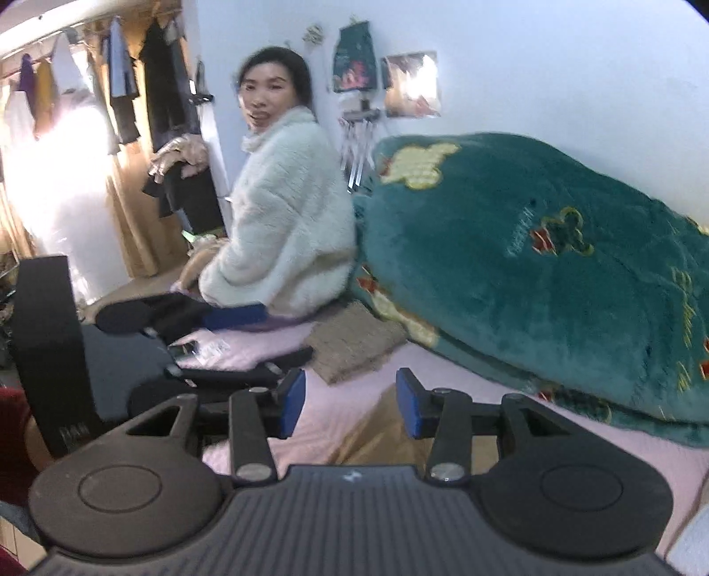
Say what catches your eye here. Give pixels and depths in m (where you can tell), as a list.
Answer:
- white fleece jacket (288, 221): 0.738 m
- phone (183, 350)

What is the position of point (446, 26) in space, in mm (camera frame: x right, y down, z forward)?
(369, -1060, 917)

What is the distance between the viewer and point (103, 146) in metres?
1.913

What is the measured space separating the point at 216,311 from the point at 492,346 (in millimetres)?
534

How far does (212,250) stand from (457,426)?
92.7cm

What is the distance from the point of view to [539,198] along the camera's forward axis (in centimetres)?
64.6

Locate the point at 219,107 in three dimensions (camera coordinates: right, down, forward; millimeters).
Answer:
(-760, -1092, 1552)

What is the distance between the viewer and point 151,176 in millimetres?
1819

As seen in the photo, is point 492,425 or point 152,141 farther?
point 152,141

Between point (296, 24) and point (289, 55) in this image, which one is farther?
point (296, 24)

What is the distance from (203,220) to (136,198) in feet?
3.109

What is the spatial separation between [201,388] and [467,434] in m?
0.146

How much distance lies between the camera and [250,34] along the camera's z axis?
4.693ft

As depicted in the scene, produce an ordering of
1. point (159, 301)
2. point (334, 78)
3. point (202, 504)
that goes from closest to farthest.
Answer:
point (202, 504)
point (159, 301)
point (334, 78)

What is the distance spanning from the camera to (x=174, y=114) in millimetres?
1854

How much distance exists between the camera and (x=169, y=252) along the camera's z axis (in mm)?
2675

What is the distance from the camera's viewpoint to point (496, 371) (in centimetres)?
64.2

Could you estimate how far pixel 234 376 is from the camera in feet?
0.578
